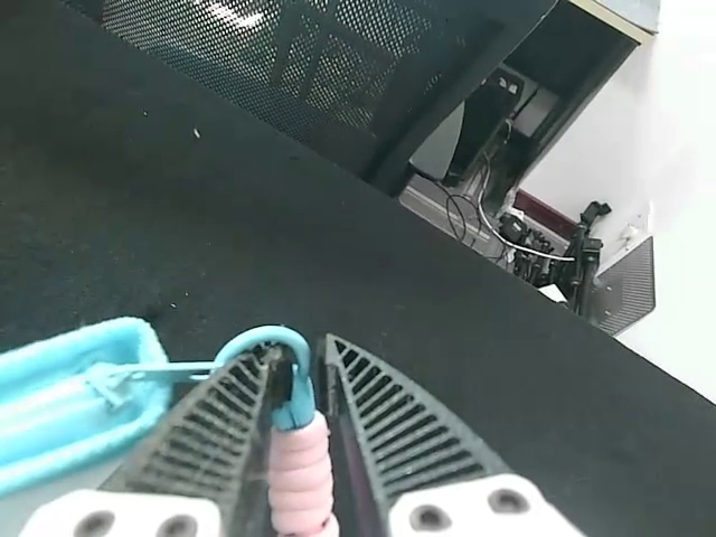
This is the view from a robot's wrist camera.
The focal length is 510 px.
How much more depth does pixel column 387, row 238 have than pixel column 186, row 263 in mm? -> 56 mm
Less than 700 mm from the camera: is that where pixel column 565, row 421 is? (yes/no) -> Yes
Is pixel column 312, row 312 located more distant from the camera compared to pixel column 267, row 163? (yes/no) -> No
How do pixel column 639, row 512 and pixel column 376, row 506 compare, which is closer to the camera? -> Pixel column 376, row 506
